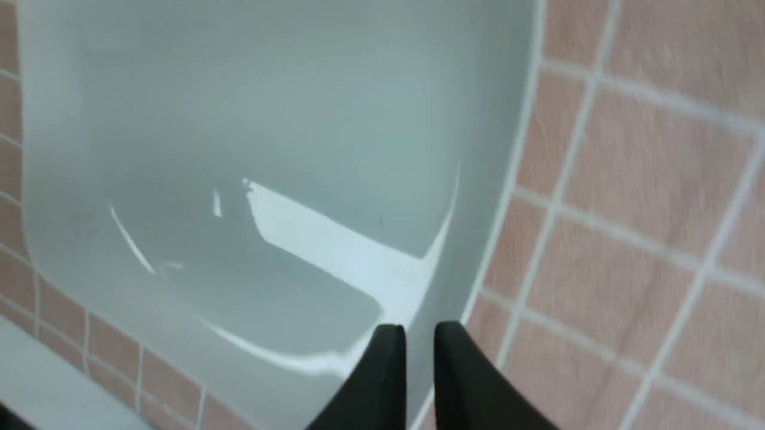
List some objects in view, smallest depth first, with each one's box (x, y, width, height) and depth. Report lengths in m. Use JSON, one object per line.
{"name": "white object", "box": [19, 0, 515, 429], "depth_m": 0.236}
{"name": "white object", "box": [0, 317, 151, 113], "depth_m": 0.346}

